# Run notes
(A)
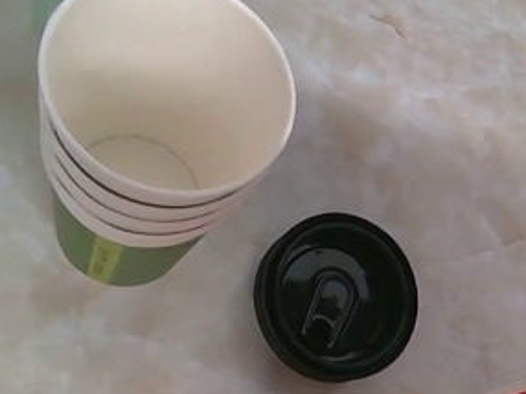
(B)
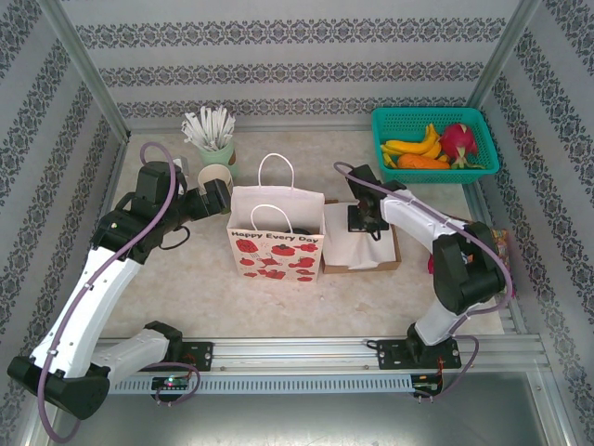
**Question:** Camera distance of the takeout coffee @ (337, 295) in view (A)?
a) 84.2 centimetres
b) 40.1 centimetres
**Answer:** b

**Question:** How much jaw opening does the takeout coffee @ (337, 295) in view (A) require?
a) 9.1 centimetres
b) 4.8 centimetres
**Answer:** a

